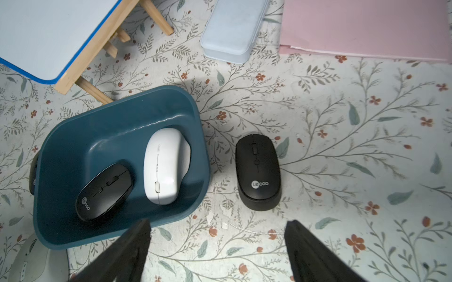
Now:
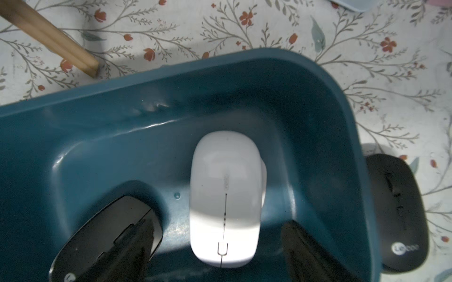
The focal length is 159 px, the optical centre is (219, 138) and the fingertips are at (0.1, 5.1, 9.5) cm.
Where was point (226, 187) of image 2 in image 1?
[158, 151]
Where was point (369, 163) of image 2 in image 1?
[245, 139]
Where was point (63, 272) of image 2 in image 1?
[82, 196]
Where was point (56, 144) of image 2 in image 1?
[92, 140]
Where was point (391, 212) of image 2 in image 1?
[251, 163]
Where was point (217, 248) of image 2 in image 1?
[155, 188]
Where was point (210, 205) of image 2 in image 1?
[150, 160]
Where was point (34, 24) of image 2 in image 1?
[92, 90]
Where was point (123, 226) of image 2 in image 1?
[113, 176]
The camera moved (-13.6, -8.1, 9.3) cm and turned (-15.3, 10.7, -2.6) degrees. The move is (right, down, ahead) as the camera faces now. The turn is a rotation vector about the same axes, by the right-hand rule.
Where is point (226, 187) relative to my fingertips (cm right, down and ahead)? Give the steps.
Match in image 1: (158, 151)
Lens distortion: small
With the camera's turn undone = (158, 151) rotated by (15.3, -10.7, 2.6) degrees = (120, 103)
Parallax in x = 120 - 226 = -106 px
Pixels from centre = 120 - 219 = -99 px
Depth = (focal length · move right - pixels from centre · move ahead) / parallax = (159 · (-13.6) - (-99) · 9.3) / (-106) = (-2162.4 - (-920.7)) / (-106) = -1241.7 / (-106) = 11.7 cm
Right of the camera ≈ 0.6 cm
Down from the camera ≈ 3.4 cm
Offset = (right, down, depth) - fingertips = (0.6, 3.4, 11.7) - (0.1, 5.1, 9.5) = (0.5, -1.7, 2.2) cm
Would the fingertips close on that exact spot? no
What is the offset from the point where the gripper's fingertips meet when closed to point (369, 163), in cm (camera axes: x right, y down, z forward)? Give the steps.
Match in image 1: (245, 139)
Lens distortion: small
With the camera's turn undone = (245, 139) rotated by (15.3, -10.7, 2.6) degrees = (216, 96)
Parallax in x = 216 - 369 = -153 px
Pixels from centre = 216 - 219 = -3 px
Depth = (focal length · move right - pixels from centre · move ahead) / parallax = (159 · (-13.6) - (-3) · 9.3) / (-153) = (-2162.4 - (-27.9)) / (-153) = -2134.5 / (-153) = 14.0 cm
Right of the camera ≈ 13.4 cm
Down from the camera ≈ 2.1 cm
Offset = (right, down, depth) - fingertips = (13.4, 2.1, 14.0) - (0.1, 5.1, 9.5) = (13.3, -3.0, 4.5) cm
Would the fingertips close on that exact spot? no
